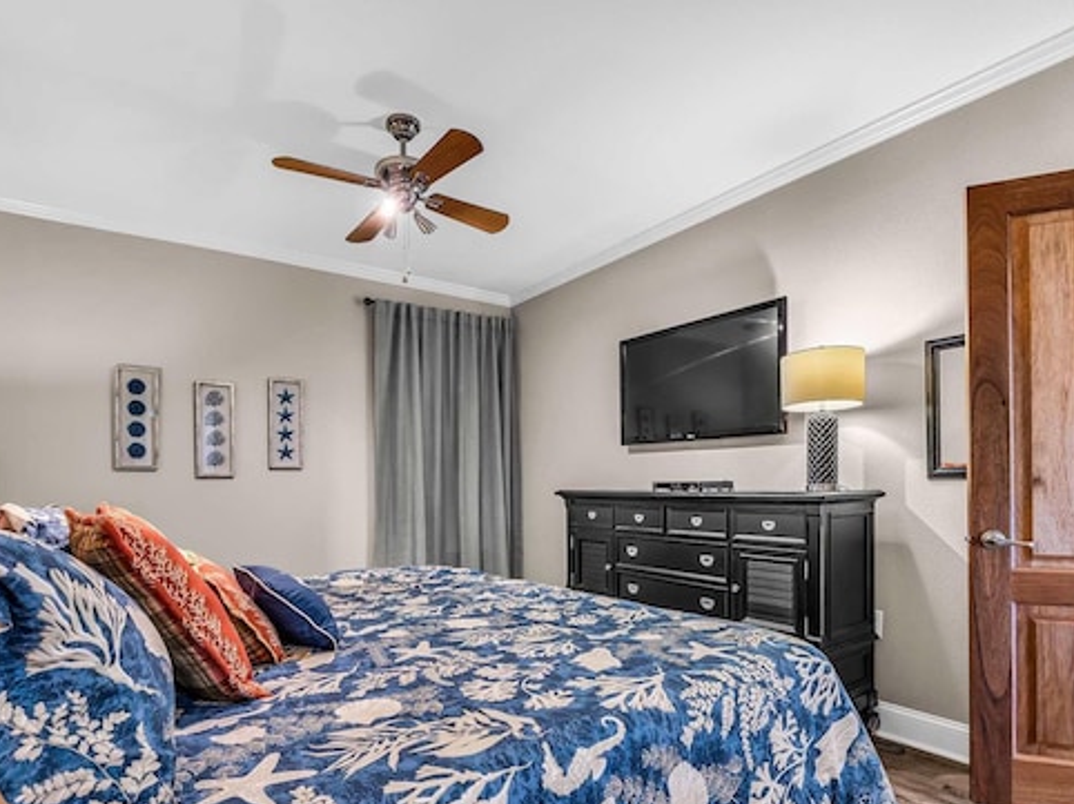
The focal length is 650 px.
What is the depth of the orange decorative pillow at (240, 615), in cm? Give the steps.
Edge pixels: (198, 554), (268, 665)
Actual span ≈ 29.9 cm
Apparent span = √((268 − 198)² + (665 − 554)²) = 131 px
Distance from the camera = focal length × actual span ÷ apparent span = 650 × 29.9 ÷ 131 = 148.4 cm
